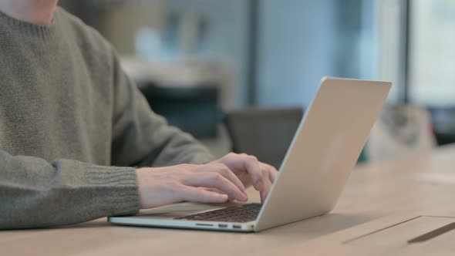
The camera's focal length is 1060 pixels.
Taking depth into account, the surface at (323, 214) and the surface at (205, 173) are 0.2 meters apart.
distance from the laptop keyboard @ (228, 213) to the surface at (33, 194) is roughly 0.3 meters
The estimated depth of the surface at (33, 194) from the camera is 1.4 meters.
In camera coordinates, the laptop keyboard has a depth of 1.5 meters.
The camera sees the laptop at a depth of 1.4 meters.
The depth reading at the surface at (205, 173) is 1.5 meters.
